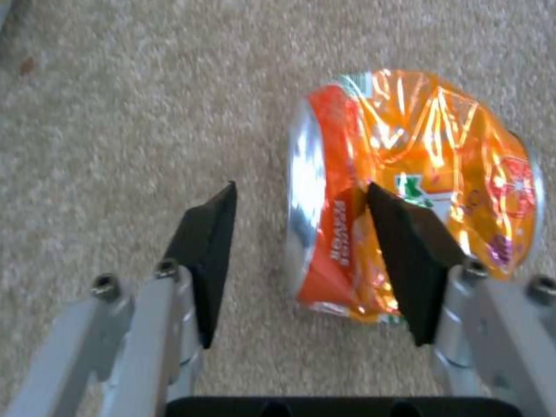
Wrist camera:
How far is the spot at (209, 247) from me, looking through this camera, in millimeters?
93mm

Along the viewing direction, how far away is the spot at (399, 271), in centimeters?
10.4cm

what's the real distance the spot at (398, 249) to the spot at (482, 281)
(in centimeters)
3.2cm

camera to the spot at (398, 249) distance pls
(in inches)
4.1in

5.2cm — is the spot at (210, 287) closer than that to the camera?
No

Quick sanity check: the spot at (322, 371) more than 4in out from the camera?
Yes

